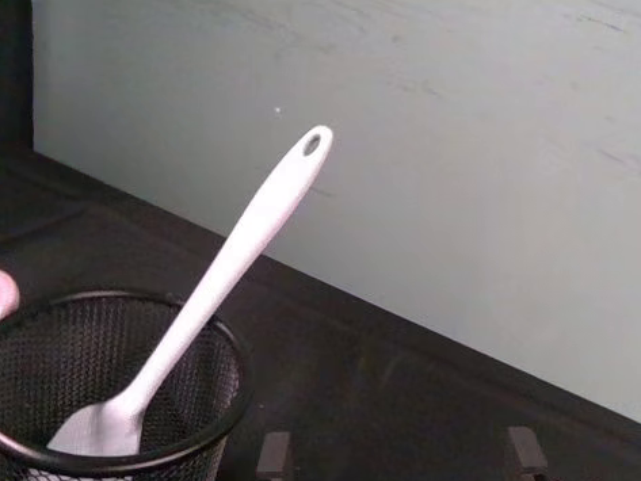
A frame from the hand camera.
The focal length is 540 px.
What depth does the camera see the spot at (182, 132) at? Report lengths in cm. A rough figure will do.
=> 83 centimetres
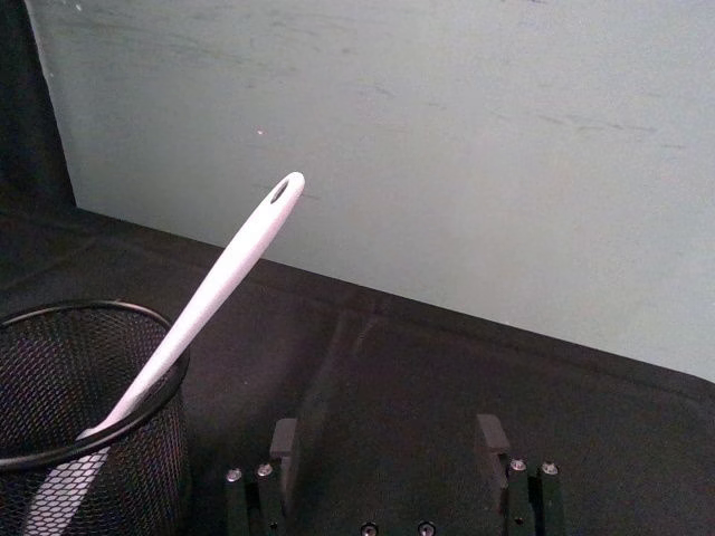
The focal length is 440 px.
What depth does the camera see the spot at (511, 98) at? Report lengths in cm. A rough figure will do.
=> 59 centimetres
